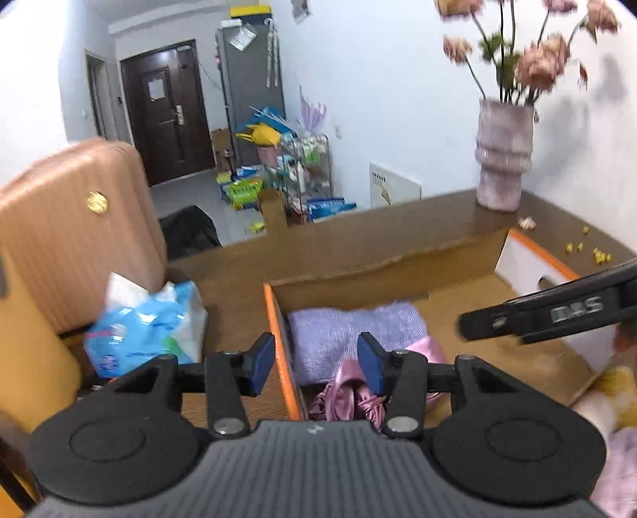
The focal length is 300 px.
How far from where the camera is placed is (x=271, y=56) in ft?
7.416

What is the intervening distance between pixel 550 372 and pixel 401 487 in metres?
0.305

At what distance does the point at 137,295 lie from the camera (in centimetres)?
27.5

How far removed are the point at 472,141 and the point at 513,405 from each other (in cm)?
98.2

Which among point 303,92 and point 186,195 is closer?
point 303,92

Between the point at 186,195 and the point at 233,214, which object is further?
the point at 186,195

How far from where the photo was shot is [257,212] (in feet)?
8.252

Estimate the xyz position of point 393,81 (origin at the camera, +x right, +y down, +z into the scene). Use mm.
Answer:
(324, -793, 1068)

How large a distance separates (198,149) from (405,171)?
3.693 m

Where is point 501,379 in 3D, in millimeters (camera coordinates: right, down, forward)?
(57, 35, 75)

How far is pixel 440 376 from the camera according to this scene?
90mm

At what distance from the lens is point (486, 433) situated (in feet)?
0.166

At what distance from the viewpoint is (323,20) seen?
4.450 feet

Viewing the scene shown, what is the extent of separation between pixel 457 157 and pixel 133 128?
428.6 cm

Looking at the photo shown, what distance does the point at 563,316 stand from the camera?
87 mm

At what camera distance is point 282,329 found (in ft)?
0.862

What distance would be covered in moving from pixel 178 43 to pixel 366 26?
139.16 inches

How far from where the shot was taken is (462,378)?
79 millimetres

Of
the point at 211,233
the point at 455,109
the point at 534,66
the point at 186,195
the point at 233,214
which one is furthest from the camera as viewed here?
the point at 186,195

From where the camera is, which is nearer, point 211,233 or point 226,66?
point 211,233

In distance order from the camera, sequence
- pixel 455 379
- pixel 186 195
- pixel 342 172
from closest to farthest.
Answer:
pixel 455 379, pixel 342 172, pixel 186 195

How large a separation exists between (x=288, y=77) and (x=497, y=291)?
8.470ft

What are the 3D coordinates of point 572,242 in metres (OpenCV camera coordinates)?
(0.503, -0.048, 0.424)
